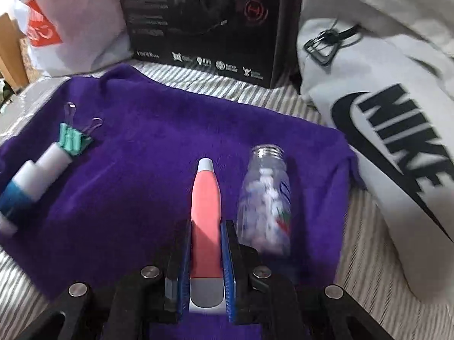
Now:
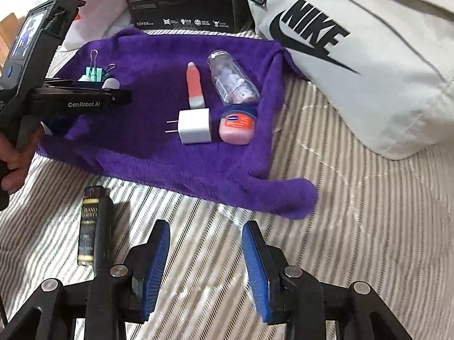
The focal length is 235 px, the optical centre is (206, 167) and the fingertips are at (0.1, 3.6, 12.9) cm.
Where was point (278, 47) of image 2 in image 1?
[345, 147]
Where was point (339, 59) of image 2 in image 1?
[433, 209]
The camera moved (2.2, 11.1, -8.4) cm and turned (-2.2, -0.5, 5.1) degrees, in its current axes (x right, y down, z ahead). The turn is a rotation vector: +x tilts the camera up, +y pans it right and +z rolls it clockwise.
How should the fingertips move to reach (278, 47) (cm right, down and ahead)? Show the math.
In image 1: (345, 147)
Lens distortion: too large to triangulate
Depth: about 23.6 cm
Right of the camera: about 8.3 cm
Down from the camera: about -13.9 cm
From the fingertips = (right, down, depth) - fingertips = (8.3, -13.9, 23.6) - (0.1, 3.6, 12.9) = (8.2, -17.5, 10.7) cm
Between the fingers? no
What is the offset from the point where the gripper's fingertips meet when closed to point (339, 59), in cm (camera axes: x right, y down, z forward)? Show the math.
In image 1: (433, 209)
Lens distortion: too large to triangulate
Depth: about 17.8 cm
Right of the camera: about 12.5 cm
Down from the camera: about -10.1 cm
From the fingertips = (right, down, depth) - fingertips = (12.5, -10.1, 17.8) - (0.1, 3.6, 12.9) = (12.4, -13.7, 4.9) cm
Between the fingers? no
